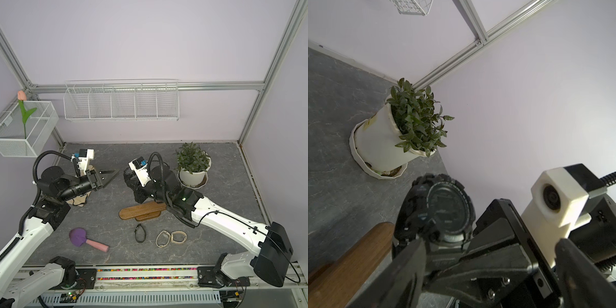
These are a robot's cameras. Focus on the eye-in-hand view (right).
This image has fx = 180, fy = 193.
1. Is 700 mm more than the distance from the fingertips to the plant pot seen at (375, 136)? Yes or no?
yes
